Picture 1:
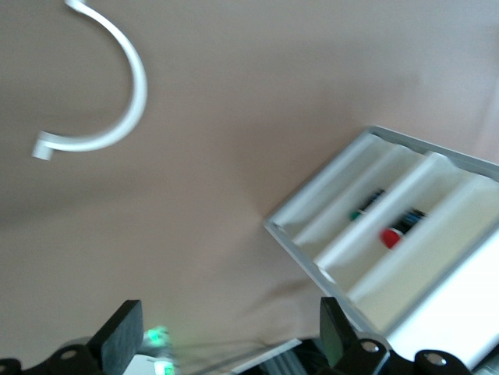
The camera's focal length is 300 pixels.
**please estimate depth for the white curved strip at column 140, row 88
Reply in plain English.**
Approximately 37.1cm.

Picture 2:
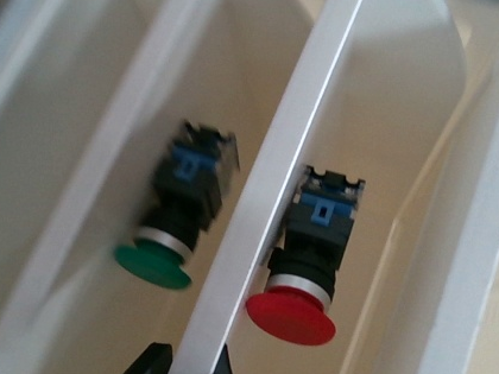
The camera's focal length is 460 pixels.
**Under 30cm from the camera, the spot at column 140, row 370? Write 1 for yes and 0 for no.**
1

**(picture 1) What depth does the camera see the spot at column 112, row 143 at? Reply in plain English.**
About 39.8cm from the camera.

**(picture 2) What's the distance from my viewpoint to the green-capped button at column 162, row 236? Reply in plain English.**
Looks like 21.1cm.

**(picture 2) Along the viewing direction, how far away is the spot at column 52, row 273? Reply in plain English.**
16.2cm or so.

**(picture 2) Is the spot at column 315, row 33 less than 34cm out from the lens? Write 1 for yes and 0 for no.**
1

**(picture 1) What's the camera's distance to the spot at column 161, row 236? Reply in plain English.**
The spot at column 161, row 236 sits about 49.4cm away.

